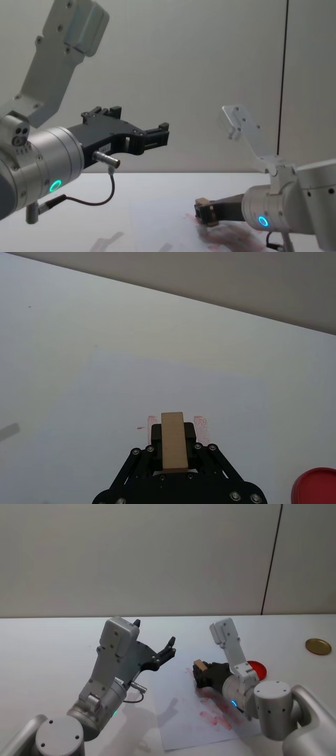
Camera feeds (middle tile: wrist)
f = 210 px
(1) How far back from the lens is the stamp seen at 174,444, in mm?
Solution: Around 151 mm.
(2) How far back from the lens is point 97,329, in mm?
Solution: Around 260 mm.
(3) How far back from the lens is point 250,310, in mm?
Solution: Around 331 mm.
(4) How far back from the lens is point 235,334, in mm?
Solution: Around 256 mm.
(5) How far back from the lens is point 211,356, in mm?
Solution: Around 238 mm.
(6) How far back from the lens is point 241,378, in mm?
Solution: Around 222 mm.
